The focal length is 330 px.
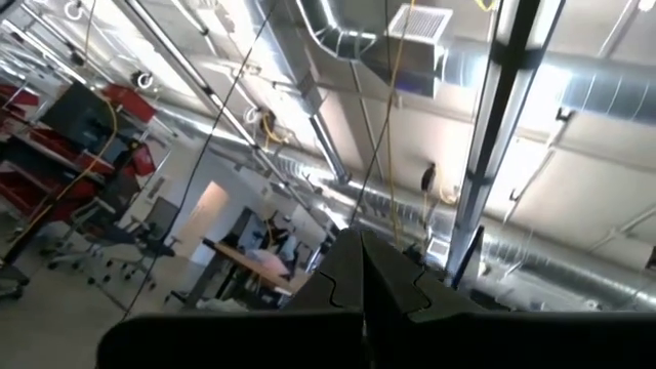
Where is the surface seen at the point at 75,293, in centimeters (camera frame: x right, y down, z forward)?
(-224.4, 93.1, 288.5)

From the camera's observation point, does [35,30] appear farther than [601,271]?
Yes

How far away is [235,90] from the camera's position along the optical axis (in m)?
3.928

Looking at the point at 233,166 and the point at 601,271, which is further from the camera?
the point at 233,166

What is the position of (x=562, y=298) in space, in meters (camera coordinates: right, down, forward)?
(2.756, 1.322, 3.910)

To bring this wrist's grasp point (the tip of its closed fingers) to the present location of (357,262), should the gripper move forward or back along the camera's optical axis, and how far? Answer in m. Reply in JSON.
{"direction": "back", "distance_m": 0.030}

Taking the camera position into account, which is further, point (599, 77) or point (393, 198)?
point (393, 198)

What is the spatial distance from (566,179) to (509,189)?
522 millimetres

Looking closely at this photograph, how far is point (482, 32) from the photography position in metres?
2.040

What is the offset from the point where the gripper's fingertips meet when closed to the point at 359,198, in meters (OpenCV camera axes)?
(0.384, 0.127, 4.481)

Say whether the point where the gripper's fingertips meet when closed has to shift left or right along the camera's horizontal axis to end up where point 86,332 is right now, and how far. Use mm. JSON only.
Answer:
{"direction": "left", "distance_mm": 1781}

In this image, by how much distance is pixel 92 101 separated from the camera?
287.2 cm

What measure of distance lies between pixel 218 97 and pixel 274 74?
122.7 centimetres

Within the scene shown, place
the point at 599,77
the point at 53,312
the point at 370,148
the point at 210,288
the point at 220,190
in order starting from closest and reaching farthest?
the point at 599,77
the point at 53,312
the point at 210,288
the point at 370,148
the point at 220,190

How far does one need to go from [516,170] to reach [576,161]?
491 mm

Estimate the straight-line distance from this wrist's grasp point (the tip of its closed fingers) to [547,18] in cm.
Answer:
152.9

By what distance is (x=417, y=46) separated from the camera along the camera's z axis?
1961mm

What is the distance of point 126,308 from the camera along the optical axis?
121.61 inches

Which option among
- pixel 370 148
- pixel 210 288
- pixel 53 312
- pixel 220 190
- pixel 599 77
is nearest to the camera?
pixel 599 77

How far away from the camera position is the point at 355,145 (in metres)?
3.950

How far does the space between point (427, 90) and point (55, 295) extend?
129.86 inches

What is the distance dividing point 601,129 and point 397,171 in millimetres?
2001

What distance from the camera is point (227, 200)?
4.507m

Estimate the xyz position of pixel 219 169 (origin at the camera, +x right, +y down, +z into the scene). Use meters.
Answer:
(-1.573, -0.257, 4.711)

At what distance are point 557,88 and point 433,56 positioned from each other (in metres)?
0.686

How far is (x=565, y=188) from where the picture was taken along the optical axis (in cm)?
292.5

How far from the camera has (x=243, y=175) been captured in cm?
480.7
